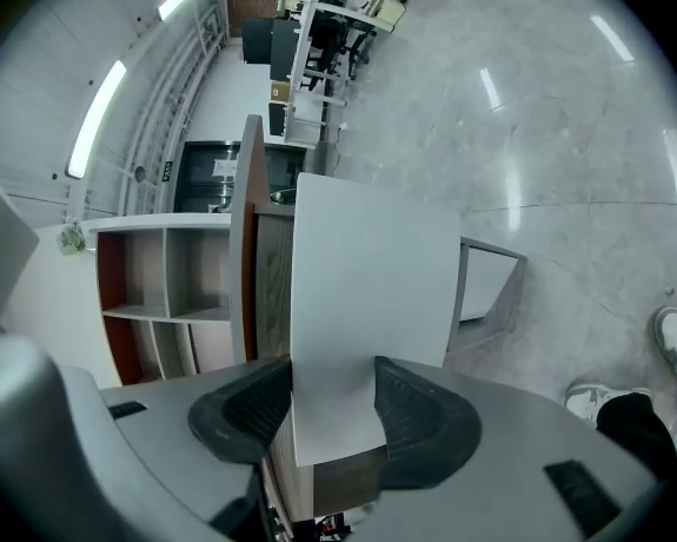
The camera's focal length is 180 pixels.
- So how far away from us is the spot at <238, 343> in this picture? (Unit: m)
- Maybe 0.135 m.
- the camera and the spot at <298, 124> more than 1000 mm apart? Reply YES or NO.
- YES.
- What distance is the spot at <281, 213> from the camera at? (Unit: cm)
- I'd say 17.7 cm.
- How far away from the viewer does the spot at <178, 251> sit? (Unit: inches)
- It's roughly 16.1 in from the lens.
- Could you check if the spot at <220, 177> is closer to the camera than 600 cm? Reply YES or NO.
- YES.
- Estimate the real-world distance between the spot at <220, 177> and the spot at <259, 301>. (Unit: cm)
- Close to 367.6 cm.
